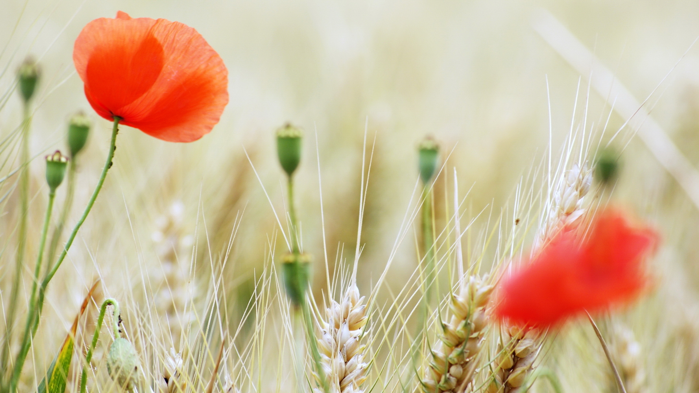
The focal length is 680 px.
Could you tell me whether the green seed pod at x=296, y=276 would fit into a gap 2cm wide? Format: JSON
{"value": true}
